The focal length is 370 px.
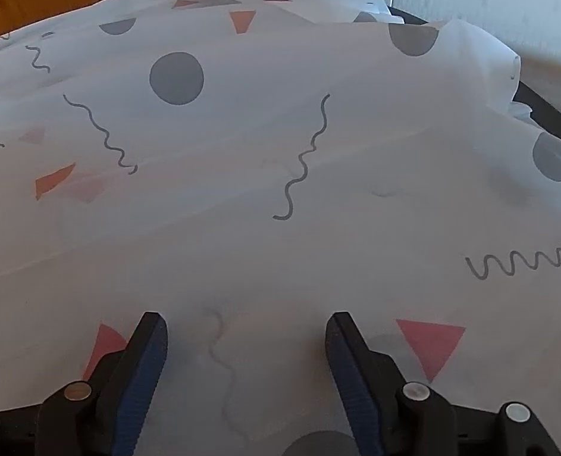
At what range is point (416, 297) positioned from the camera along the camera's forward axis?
13.7cm

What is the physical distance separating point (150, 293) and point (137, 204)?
0.049 m

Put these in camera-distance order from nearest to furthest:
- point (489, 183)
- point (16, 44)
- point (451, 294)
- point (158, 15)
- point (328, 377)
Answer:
point (328, 377) < point (451, 294) < point (489, 183) < point (158, 15) < point (16, 44)

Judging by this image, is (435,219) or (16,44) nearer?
(435,219)

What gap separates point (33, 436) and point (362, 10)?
0.387 m

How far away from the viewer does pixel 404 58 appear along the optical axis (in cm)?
18.1

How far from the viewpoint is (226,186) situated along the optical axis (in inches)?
6.61

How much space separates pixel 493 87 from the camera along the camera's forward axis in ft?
0.590

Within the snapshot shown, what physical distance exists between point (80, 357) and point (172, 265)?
5.1 centimetres

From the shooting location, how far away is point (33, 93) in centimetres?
18.6

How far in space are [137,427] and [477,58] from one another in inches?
9.21

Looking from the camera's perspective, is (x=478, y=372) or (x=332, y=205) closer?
(x=478, y=372)

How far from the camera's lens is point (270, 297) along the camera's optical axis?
133mm

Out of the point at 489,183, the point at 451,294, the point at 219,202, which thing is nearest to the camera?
the point at 451,294

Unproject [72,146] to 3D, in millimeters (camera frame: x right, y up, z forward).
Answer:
(-123, 49, 188)

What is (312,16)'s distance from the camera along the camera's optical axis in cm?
28.8

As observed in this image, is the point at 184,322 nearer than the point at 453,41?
Yes

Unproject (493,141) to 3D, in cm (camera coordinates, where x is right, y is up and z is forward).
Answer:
(12.5, 4.9, 18.3)

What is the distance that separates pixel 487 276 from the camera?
144 millimetres

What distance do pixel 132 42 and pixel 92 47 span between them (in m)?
0.033

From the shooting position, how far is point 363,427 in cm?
7.7

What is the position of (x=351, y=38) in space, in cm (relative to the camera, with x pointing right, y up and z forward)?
(4.1, 10.3, 17.9)
